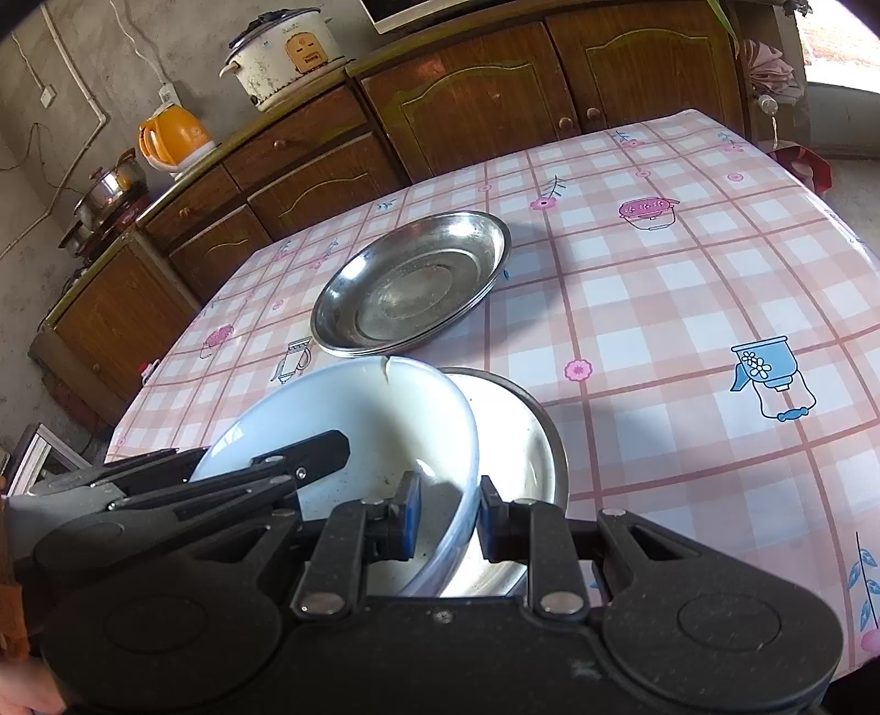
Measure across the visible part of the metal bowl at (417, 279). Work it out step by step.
Real size ≈ 20.6 cm
Opposite edges: (316, 341), (505, 225)
Size in the image = sqrt((505 - 316)^2 + (341 - 225)^2) = 222 px
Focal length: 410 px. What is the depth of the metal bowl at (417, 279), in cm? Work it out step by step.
Depth = focal length * real size / size in the image = 410 * 20.6 / 222 = 38.0 cm
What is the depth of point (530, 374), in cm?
27.8
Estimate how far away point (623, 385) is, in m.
0.241
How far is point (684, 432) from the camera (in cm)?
20.4
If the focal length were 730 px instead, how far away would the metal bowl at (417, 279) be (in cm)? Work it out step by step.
Depth = focal length * real size / size in the image = 730 * 20.6 / 222 = 67.7 cm
